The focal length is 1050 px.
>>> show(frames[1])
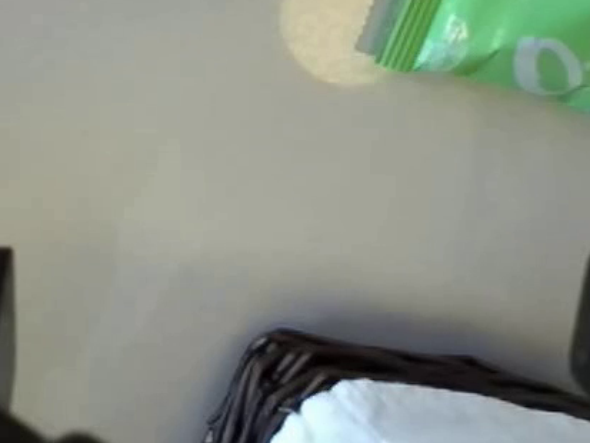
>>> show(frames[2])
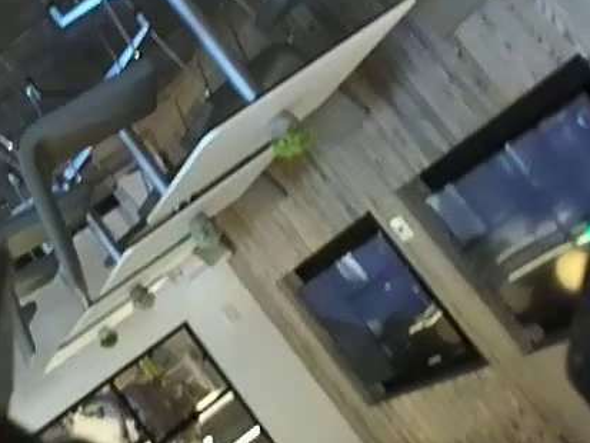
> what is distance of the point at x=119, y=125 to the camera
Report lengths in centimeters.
295.2
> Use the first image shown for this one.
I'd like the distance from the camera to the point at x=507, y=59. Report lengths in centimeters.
33.7
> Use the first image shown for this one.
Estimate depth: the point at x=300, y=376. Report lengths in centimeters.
33.7
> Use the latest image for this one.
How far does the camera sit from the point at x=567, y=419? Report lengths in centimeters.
470.8
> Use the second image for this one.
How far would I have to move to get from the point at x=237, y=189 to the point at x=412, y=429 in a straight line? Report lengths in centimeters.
235.8
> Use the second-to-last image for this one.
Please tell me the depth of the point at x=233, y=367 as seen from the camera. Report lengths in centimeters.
36.5
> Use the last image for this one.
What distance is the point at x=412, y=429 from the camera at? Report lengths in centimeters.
570.3
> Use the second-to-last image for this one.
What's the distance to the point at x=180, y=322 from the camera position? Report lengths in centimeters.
34.8
